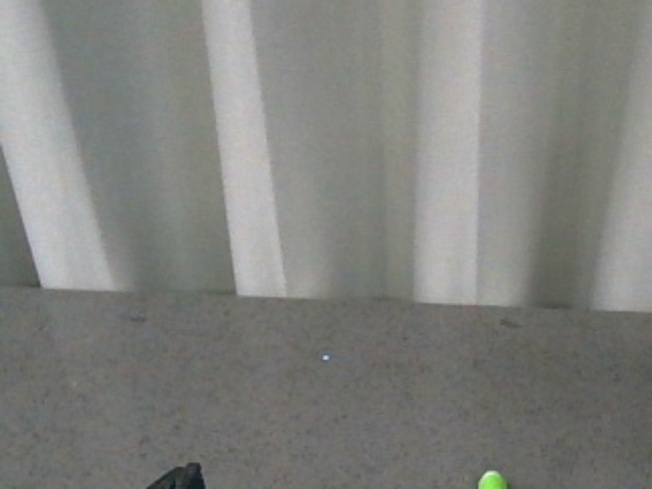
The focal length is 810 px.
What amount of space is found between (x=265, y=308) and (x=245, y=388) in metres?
0.109

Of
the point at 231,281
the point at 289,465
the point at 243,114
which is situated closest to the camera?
the point at 289,465

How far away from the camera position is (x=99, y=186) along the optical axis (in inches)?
25.98

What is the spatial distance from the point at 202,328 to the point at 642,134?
356 millimetres

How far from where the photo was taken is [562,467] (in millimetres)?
465

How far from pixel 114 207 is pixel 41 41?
13.4cm

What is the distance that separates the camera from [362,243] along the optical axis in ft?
2.240

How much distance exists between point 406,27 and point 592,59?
0.135 meters

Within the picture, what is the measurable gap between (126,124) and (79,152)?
4.3 centimetres

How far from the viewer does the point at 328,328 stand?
2.053ft

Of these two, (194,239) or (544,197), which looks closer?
(544,197)

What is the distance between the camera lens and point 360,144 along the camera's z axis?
0.643m

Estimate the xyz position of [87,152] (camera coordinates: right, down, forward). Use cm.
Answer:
(-17.4, -6.6, 64.3)

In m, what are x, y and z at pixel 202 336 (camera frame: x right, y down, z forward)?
(-0.090, 0.070, 0.620)

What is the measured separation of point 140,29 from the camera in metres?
0.632

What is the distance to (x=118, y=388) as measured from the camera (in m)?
0.565

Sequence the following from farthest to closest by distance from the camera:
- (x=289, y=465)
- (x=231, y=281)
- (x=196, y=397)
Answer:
(x=231, y=281) > (x=196, y=397) > (x=289, y=465)

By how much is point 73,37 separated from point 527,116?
323 millimetres

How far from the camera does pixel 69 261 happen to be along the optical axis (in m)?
0.690

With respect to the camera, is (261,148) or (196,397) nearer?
(196,397)

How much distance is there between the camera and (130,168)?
2.212ft

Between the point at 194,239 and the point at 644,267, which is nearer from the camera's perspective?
the point at 644,267

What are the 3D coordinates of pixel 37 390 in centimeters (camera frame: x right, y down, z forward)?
(-19.2, 10.0, 56.8)
